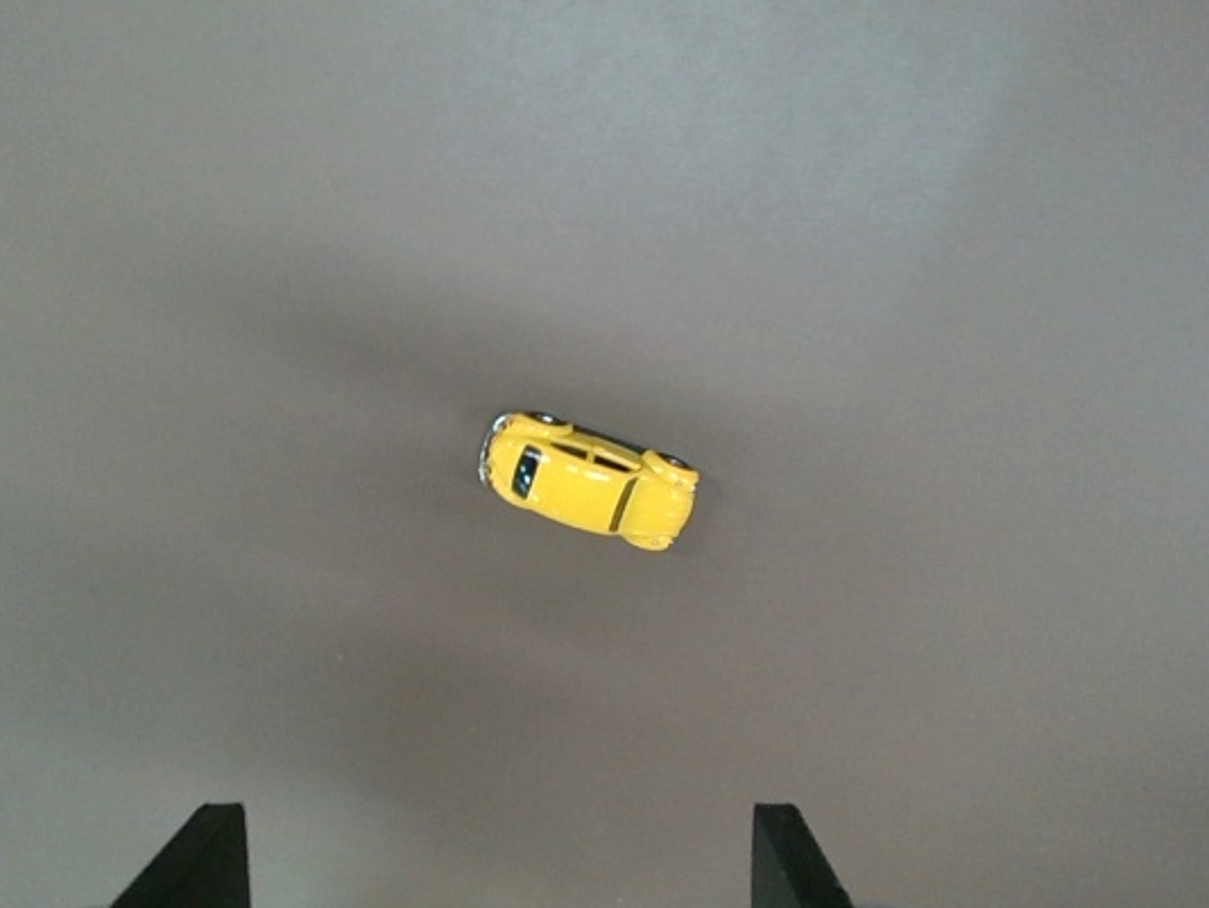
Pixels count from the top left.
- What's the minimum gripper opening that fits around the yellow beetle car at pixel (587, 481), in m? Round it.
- Looks like 0.05 m.
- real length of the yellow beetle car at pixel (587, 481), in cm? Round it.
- It's 11 cm long.
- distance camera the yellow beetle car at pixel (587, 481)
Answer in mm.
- 419 mm, roughly.
